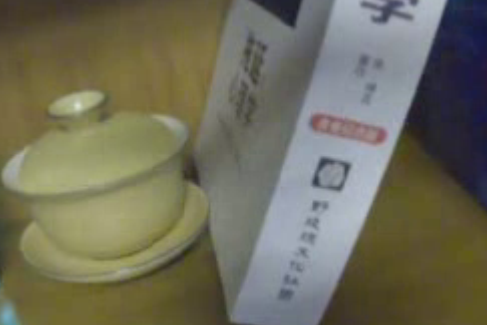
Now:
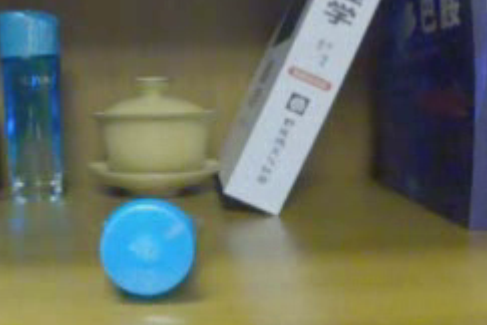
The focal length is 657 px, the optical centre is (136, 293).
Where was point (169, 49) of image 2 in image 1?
[88, 16]
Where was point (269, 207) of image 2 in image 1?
out of view
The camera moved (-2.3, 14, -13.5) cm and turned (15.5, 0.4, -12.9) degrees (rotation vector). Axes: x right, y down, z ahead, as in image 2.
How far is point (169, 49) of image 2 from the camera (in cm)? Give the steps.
Match in image 1: (88, 16)
Lens distortion: too large to triangulate
Estimated depth ≈ 46.9 cm
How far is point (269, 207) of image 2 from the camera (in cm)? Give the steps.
Match in image 1: out of view, so can't triangulate
Estimated depth ≈ 35.1 cm
